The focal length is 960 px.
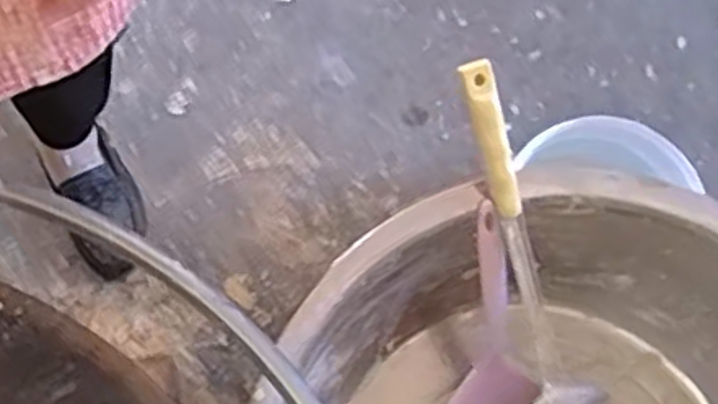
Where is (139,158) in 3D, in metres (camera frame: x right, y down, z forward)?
(-0.272, -0.053, 1.185)

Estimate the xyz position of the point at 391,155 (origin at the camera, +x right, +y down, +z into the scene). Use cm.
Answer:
(4.1, -5.8, 121.3)

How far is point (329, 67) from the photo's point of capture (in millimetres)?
1259

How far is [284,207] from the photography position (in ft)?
3.87

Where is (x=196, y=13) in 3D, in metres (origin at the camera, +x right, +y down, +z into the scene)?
(-0.214, -0.246, 1.266)

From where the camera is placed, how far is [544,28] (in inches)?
51.48

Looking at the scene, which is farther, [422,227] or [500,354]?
[500,354]

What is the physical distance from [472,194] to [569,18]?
2.002 ft

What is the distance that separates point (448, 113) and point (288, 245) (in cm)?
27.4

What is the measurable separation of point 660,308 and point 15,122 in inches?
30.75

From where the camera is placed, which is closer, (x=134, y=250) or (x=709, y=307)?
(x=134, y=250)

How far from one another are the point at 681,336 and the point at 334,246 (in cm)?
43.1

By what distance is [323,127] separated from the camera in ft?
4.03

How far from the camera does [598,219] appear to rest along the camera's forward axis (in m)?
0.82

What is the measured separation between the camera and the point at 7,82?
0.77 metres

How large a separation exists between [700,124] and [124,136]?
73.8 cm

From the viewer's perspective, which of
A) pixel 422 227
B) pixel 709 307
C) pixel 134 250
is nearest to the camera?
pixel 134 250

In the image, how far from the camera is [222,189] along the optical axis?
1.18 metres

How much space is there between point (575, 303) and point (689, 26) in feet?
1.88

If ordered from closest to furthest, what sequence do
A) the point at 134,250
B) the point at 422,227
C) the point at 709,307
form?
the point at 134,250
the point at 422,227
the point at 709,307

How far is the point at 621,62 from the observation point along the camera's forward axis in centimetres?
130.4

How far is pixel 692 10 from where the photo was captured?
1.34m
